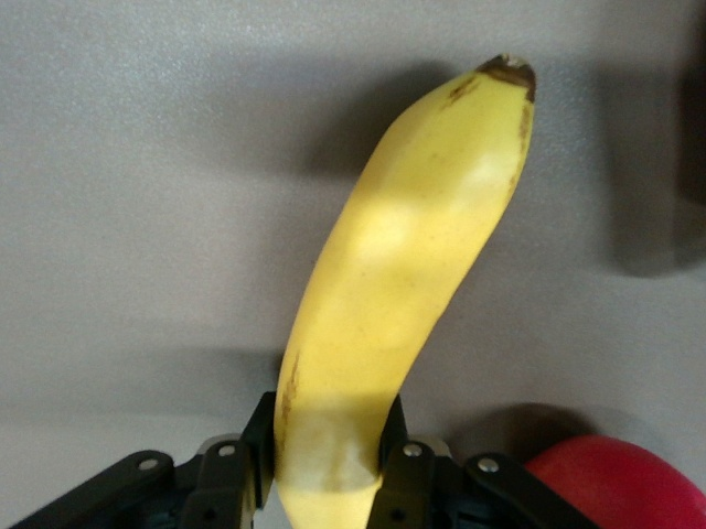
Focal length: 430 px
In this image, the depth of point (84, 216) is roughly 13 centimeters.
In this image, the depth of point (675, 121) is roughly 13 centimeters.
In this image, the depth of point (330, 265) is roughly 11 centimeters.
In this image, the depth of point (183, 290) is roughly 14 centimeters.
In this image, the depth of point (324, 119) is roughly 12 centimeters.
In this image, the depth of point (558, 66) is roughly 12 centimeters.
